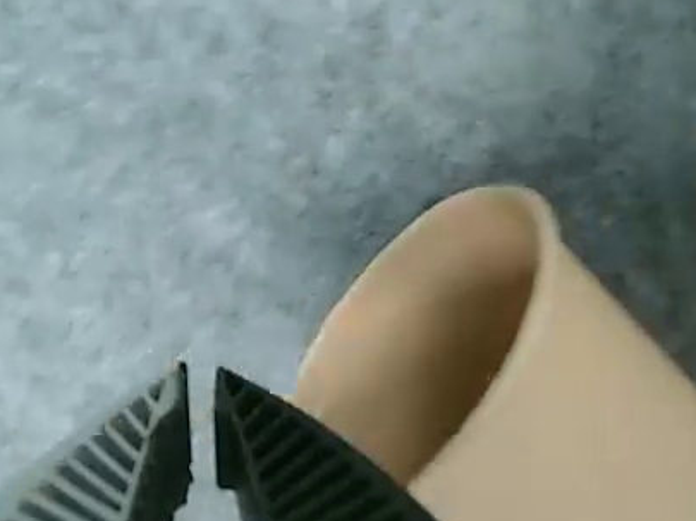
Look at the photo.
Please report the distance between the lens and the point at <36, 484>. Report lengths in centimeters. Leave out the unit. 9.4
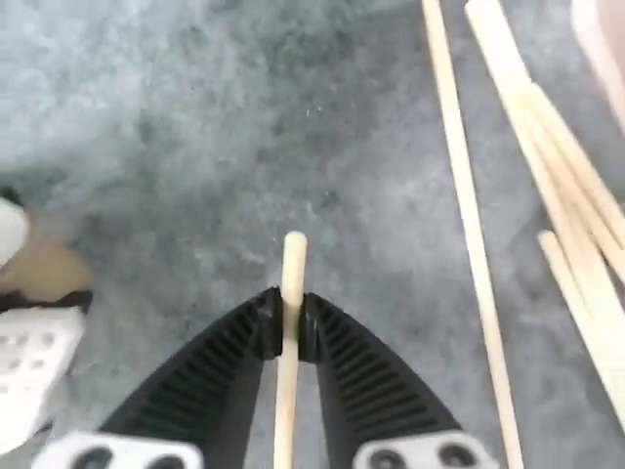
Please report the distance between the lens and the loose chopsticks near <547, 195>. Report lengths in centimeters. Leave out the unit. 16.5
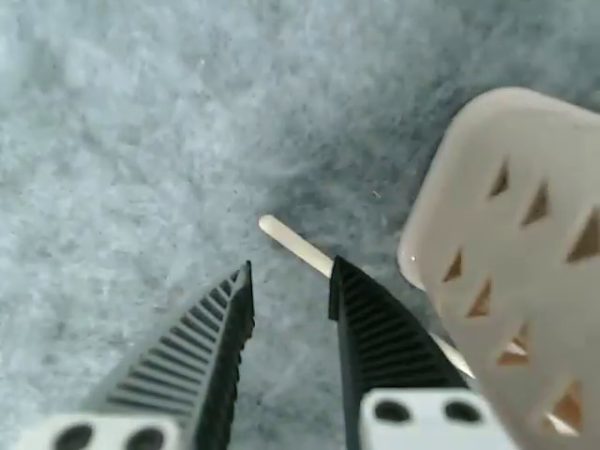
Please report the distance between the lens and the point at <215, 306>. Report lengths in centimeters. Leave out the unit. 10.7
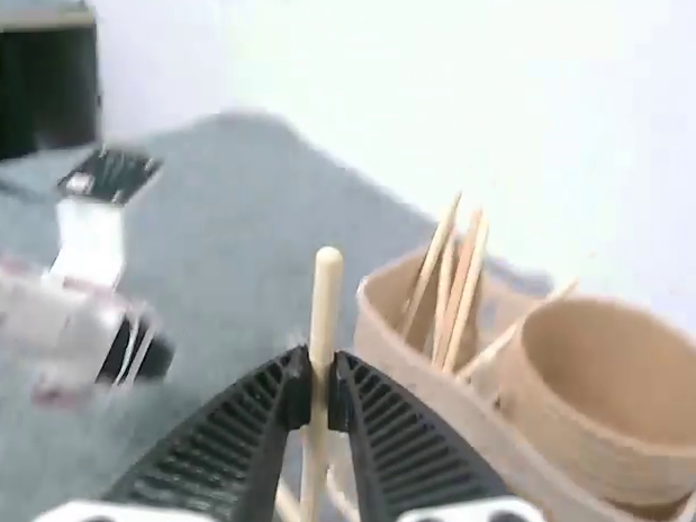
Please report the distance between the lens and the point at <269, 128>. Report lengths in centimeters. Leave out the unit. 68.2
